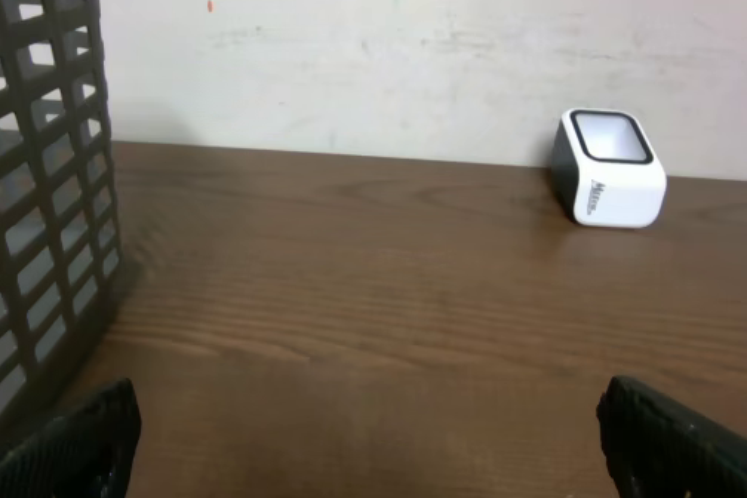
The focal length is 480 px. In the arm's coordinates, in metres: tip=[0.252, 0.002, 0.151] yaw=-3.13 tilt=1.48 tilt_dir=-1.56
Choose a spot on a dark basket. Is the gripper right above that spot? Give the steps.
Dark basket: pixel (3, 246)
Spot straight below the gripper: below the image
Error right in the image ≈ -0.159 m
Error up in the image ≈ 0.113 m
Image right, in the arm's axes = (cos(yaw), sin(yaw)) = (cos(-3.13), sin(-3.13)) = (-1.000, -0.012)
Image up, in the arm's axes = (-sin(yaw), cos(yaw)) = (0.012, -1.000)
Move = error right · image right + error up · image up = -0.159 · (-1.000, -0.012) + 0.113 · (0.012, -1.000) = (0.160, -0.111) m
Goal = tip + move = (0.252, 0.002) + (0.160, -0.111) = (0.412, -0.109) m
Distance to move = √(0.160² + (-0.111)²) = 0.195 m
Lined up (within 0.02 m)? 0.195 ≥ 0.02, so no
